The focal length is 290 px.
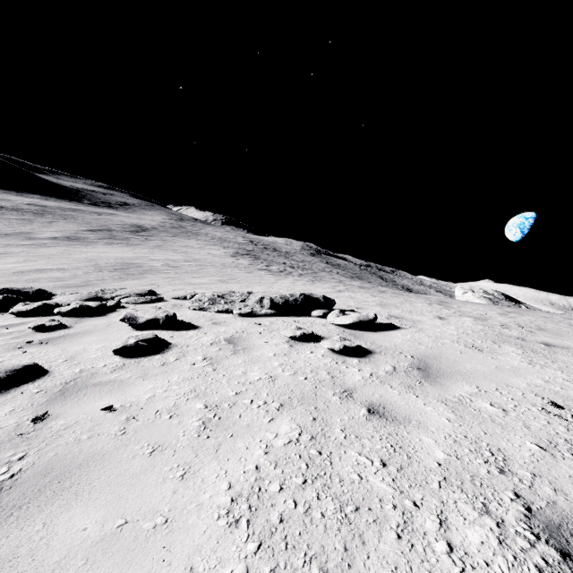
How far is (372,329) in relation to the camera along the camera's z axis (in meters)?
5.64

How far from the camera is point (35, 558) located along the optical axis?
53.8 inches

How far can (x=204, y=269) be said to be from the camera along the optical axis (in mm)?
22641

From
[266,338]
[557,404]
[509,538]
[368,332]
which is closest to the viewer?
[509,538]

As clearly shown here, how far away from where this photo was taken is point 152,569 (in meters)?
1.30

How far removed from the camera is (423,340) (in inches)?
193

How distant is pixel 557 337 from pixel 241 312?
6210mm

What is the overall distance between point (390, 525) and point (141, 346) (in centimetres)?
378

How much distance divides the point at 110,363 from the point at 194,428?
2.19 m

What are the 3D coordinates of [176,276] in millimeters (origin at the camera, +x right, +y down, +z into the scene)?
(-6502, -610, 16984)

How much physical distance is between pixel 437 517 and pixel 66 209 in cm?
6823

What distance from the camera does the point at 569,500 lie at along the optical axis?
1.64m

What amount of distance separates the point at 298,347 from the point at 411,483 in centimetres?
276

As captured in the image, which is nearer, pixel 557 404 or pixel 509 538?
pixel 509 538

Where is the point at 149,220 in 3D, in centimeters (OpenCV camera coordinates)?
(-3394, -1625, 7075)

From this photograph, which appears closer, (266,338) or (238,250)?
(266,338)

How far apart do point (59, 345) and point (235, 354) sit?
302cm

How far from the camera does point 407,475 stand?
181cm

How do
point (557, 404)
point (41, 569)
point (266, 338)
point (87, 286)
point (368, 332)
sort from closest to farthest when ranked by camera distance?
point (41, 569)
point (557, 404)
point (266, 338)
point (368, 332)
point (87, 286)

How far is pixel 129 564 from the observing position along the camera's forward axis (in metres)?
1.33

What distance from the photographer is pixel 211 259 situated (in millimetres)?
32688

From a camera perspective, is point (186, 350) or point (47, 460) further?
point (186, 350)

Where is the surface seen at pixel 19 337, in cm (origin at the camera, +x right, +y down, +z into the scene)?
(-481, 91, 516)
